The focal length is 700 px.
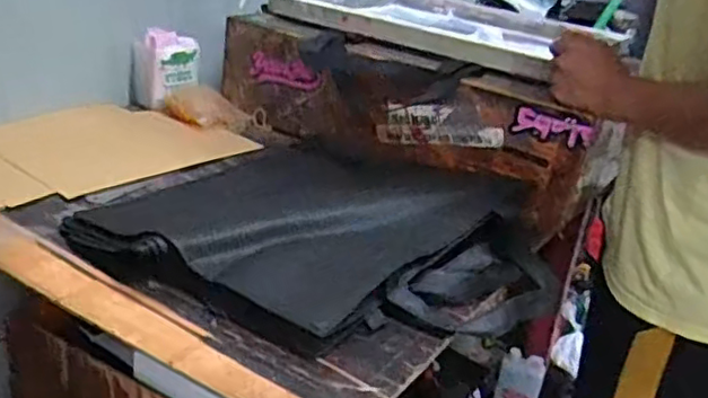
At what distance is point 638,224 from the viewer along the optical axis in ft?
2.89

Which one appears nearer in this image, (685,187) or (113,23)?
(685,187)

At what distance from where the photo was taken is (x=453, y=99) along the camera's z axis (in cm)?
96.8

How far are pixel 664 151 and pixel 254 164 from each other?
528mm

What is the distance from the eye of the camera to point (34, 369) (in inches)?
41.83

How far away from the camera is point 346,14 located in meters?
1.17

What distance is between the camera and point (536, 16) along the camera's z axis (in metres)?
1.30

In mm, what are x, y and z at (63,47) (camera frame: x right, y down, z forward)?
(-453, -236, 1081)

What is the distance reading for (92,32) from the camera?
1.09 m

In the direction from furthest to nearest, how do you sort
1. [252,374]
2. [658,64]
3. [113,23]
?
[113,23] → [658,64] → [252,374]

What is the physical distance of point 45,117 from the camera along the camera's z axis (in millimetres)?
1011

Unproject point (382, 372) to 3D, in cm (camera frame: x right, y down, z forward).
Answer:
(2.3, 14.2, 57.5)

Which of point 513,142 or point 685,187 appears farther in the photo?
point 513,142

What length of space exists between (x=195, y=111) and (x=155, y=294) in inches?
19.99

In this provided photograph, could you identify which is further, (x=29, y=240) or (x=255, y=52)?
(x=255, y=52)

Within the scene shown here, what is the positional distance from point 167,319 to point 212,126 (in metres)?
0.54

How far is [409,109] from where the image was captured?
3.310 feet

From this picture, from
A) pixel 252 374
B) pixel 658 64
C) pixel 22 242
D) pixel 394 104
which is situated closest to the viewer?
pixel 252 374

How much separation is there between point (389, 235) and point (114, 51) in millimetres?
651

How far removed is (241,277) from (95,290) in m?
0.14

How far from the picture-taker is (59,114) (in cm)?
103.3

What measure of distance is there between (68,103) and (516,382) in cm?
117.5

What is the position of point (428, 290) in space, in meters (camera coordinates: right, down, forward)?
(0.072, 0.088, 0.680)
